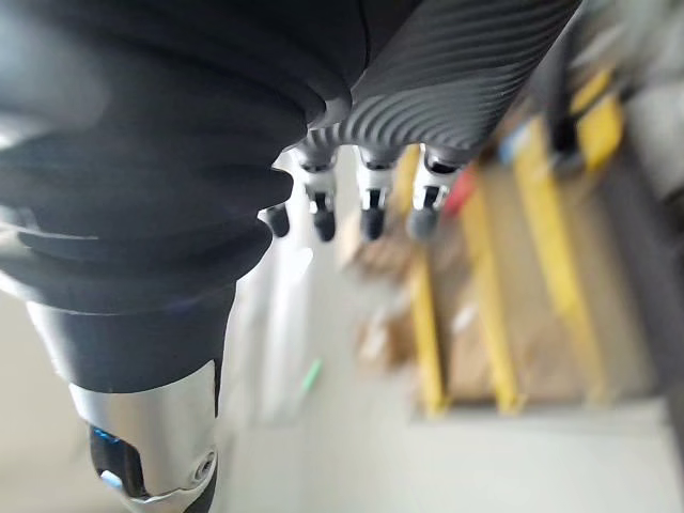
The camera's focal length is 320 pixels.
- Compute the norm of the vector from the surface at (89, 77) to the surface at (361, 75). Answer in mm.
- The distance is about 47 millimetres.
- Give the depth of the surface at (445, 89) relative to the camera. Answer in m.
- Looks like 0.076 metres.
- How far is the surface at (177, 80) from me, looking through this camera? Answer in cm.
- I'd say 4.1 centimetres.
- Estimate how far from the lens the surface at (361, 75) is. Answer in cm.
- About 6.5 centimetres from the camera.
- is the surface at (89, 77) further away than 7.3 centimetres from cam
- No.
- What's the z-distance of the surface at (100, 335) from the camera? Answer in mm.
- 68 millimetres from the camera.
